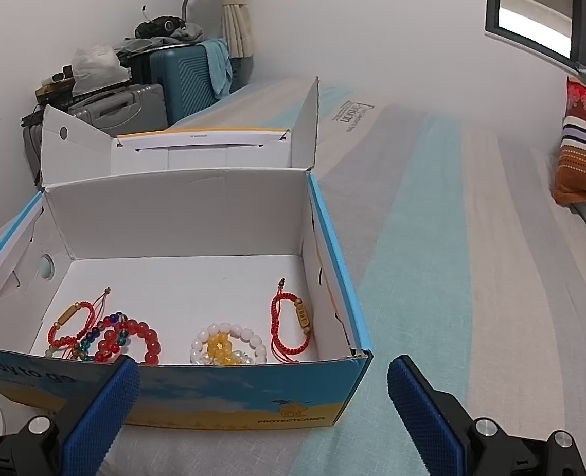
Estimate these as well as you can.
measured distance the spot at pixel column 286, row 452 to the spot at pixel column 397, row 32 (cm): 132
3D dist the spot at pixel column 296, row 313 to the spot at pixel column 236, row 246 (cm): 12
3D distance between the spot at pixel column 474, row 312 and the spot at pixel column 294, row 285 (cm): 23
the spot at pixel column 294, row 285 depth from viewpoint (cm): 36
depth to the spot at pixel column 397, row 32 (cm): 100
the spot at pixel column 296, row 313 depth estimate (cm): 33
which farther the spot at pixel column 286, row 452 or the spot at pixel column 236, row 246: spot at pixel column 236, row 246
the spot at pixel column 474, row 229 depth from viewpoint (cm): 52
